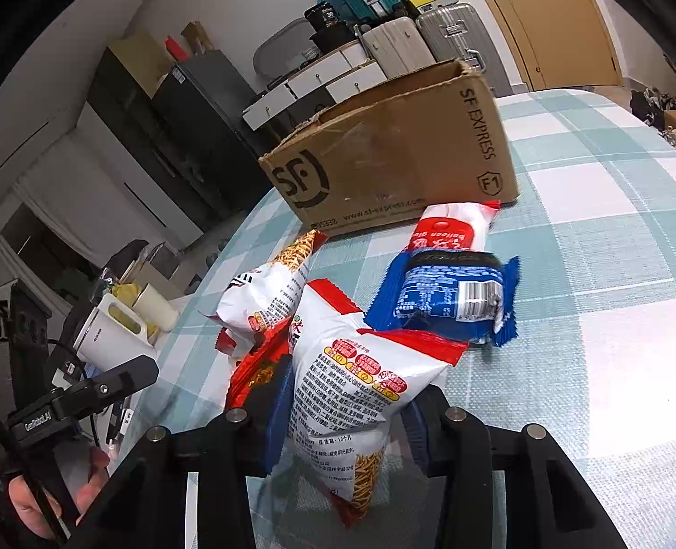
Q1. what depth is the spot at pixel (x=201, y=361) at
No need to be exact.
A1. 278 millimetres.

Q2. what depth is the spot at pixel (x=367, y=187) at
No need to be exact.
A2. 216 millimetres.

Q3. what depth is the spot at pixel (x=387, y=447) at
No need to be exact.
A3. 117 millimetres.

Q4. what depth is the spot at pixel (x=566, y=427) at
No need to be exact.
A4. 75 millimetres.

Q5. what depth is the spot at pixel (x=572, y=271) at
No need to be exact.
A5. 119 millimetres.

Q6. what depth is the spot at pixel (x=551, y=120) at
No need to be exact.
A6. 225 millimetres.

